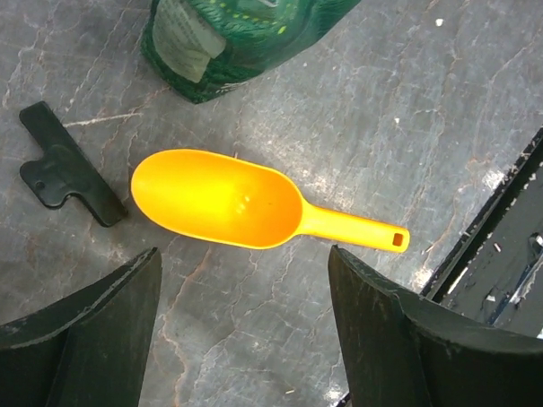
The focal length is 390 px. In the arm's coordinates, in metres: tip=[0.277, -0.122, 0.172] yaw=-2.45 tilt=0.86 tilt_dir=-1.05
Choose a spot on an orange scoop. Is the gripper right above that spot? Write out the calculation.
Orange scoop: at (213, 196)
Spot straight below the gripper: (211, 226)
Offset right in the picture ≈ 0.003 m
Offset up in the picture ≈ 0.021 m
Picture right, in the arm's axes = (cos(yaw), sin(yaw)) = (cos(-2.45), sin(-2.45)) = (-0.770, -0.638)
Picture up, in the arm's axes = (-sin(yaw), cos(yaw)) = (0.638, -0.770)
Move = offset right × picture right + offset up × picture up = 0.003 × (-0.770, -0.638) + 0.021 × (0.638, -0.770) = (0.011, -0.018) m
Target = tip + move = (0.277, -0.122) + (0.011, -0.018) = (0.288, -0.140) m
Distance to move = √(0.011² + (-0.018)²) = 0.021 m
Lined up (within 0.02 m)? 0.021 ≥ 0.02, so no
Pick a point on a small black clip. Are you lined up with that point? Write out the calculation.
Small black clip: at (59, 177)
Spot straight below the gripper: (211, 226)
Offset right in the picture ≈ -0.105 m
Offset up in the picture ≈ 0.035 m
Picture right, in the arm's axes = (cos(yaw), sin(yaw)) = (cos(-2.45), sin(-2.45)) = (-0.770, -0.638)
Picture up, in the arm's axes = (-sin(yaw), cos(yaw)) = (0.638, -0.770)
Move = offset right × picture right + offset up × picture up = -0.105 × (-0.770, -0.638) + 0.035 × (0.638, -0.770) = (0.103, 0.040) m
Target = tip + move = (0.277, -0.122) + (0.103, 0.040) = (0.380, -0.082) m
Distance to move = √(0.103² + 0.040²) = 0.110 m
Lined up (within 0.02 m)? 0.110 ≥ 0.02, so no
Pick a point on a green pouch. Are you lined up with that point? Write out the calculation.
Green pouch: at (223, 35)
Spot straight below the gripper: (211, 226)
Offset right in the picture ≈ -0.001 m
Offset up in the picture ≈ 0.104 m
Picture right, in the arm's axes = (cos(yaw), sin(yaw)) = (cos(-2.45), sin(-2.45)) = (-0.770, -0.638)
Picture up, in the arm's axes = (-sin(yaw), cos(yaw)) = (0.638, -0.770)
Move = offset right × picture right + offset up × picture up = -0.001 × (-0.770, -0.638) + 0.104 × (0.638, -0.770) = (0.067, -0.079) m
Target = tip + move = (0.277, -0.122) + (0.067, -0.079) = (0.344, -0.201) m
Distance to move = √(0.067² + (-0.079)²) = 0.104 m
Lined up (within 0.02 m)? 0.104 ≥ 0.02, so no
